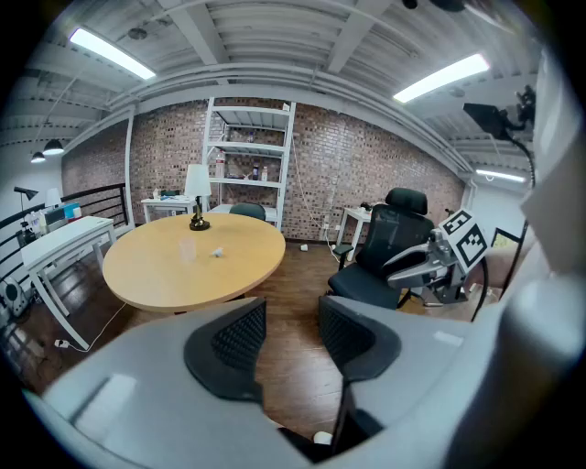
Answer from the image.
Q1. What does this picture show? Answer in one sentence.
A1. It is a fisheye view from a robot gripper with black ridged fingers, looking into a room with a round table, a lamp, a black office chair, white shelves and a brick wall.

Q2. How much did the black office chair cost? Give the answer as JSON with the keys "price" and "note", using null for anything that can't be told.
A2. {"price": null, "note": "The photo can't show what the chair cost."}

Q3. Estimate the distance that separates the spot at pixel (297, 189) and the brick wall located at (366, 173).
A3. 128 cm

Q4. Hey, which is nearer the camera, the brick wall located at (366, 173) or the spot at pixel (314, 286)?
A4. the spot at pixel (314, 286)

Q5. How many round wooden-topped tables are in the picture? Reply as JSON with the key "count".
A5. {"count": 1}

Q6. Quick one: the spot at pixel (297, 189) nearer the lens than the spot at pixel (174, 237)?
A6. no

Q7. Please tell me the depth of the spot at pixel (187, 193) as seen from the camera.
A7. 64 cm

